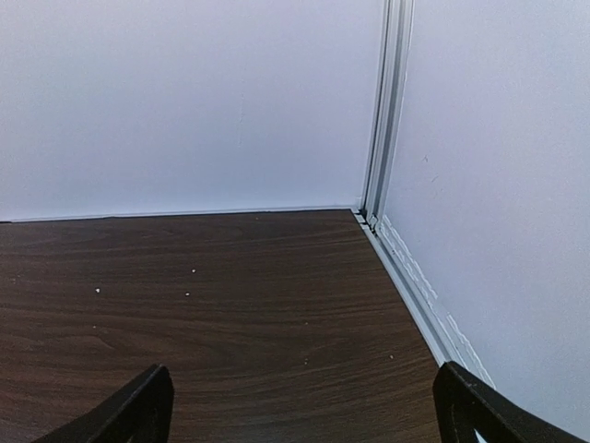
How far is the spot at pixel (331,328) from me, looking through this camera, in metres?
0.281 m.
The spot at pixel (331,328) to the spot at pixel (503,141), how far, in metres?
0.232 m.
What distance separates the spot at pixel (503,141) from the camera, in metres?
0.229 m.
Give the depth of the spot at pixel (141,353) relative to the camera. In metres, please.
0.233 m.
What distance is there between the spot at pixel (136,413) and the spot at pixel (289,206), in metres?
0.423 m.
